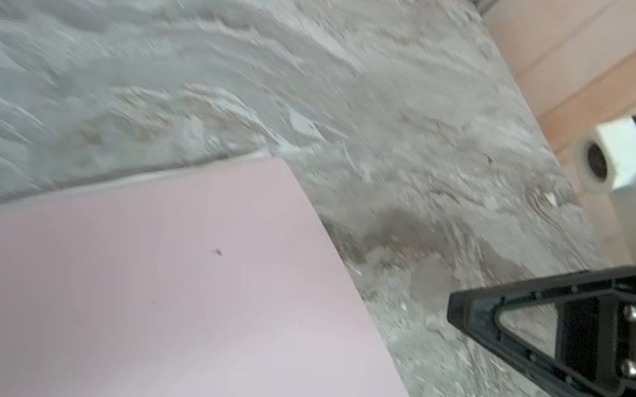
<question>What depth would a depth sensor at the camera report for the pink cover located at <104, 343>? I need it in mm. Roughly is fine.</question>
<answer>254</answer>
<question>Give me the direct distance from pixel <435, 300> to the pink cover located at <104, 343>. I need it in mm. Roughly is fine.</question>
<answer>256</answer>
<question>Please determine how far apart pixel <464, 4> and pixel <464, 348> are. I need it in mm. Roughly is fine.</question>
<answer>510</answer>
